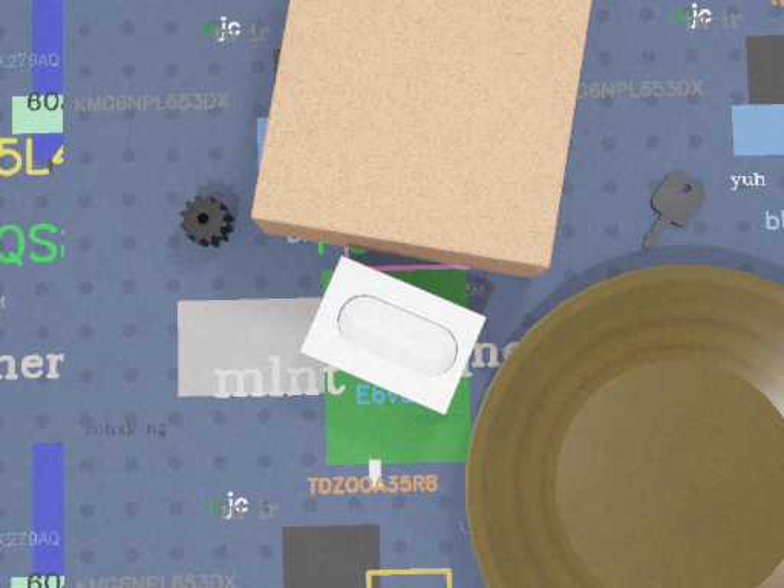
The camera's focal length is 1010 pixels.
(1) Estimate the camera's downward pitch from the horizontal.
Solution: 86°
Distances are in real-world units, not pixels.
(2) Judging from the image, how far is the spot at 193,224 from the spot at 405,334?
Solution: 114 millimeters
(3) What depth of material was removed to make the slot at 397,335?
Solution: 16 millimeters
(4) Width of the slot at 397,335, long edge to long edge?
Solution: 24 millimeters
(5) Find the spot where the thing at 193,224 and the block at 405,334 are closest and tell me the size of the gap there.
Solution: 57 millimeters
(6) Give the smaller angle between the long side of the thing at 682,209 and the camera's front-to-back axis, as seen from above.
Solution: 40°
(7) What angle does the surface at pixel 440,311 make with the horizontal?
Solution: 0°
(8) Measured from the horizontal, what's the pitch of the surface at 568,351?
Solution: 25°
